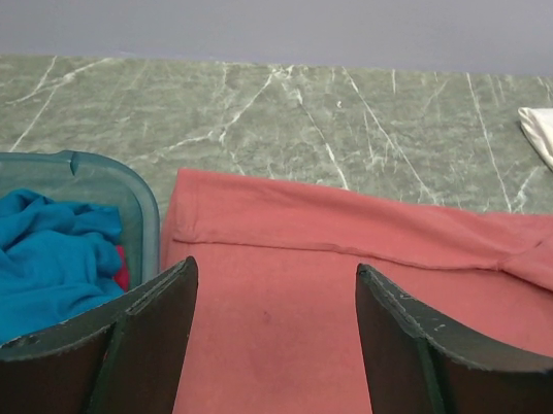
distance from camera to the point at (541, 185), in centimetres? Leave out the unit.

58

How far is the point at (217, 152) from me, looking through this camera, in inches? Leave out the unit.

20

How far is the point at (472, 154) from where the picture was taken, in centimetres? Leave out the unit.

59

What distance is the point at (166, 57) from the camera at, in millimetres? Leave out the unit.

595

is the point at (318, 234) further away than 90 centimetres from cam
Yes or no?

no

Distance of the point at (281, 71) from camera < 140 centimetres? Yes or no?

yes

